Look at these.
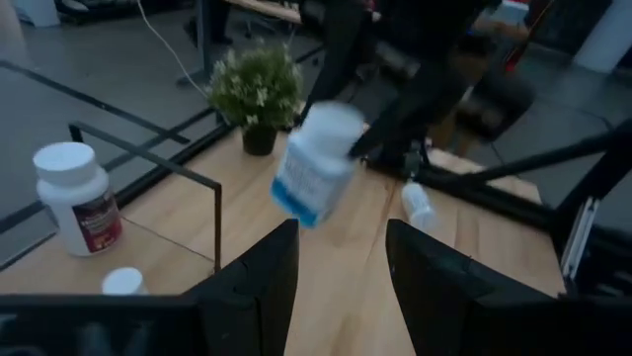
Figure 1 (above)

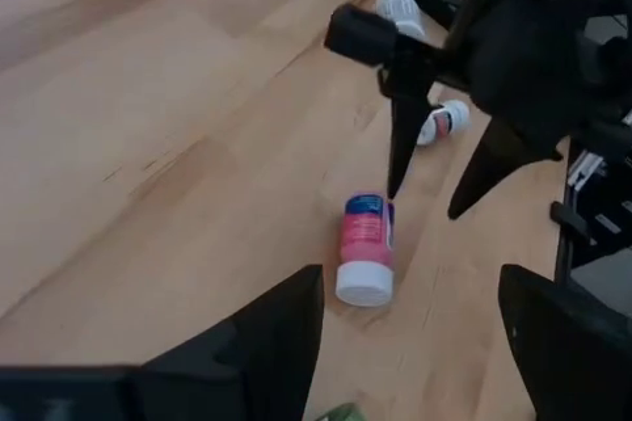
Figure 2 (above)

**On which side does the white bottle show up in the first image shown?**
Left.

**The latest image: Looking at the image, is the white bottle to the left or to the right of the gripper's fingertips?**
Right.

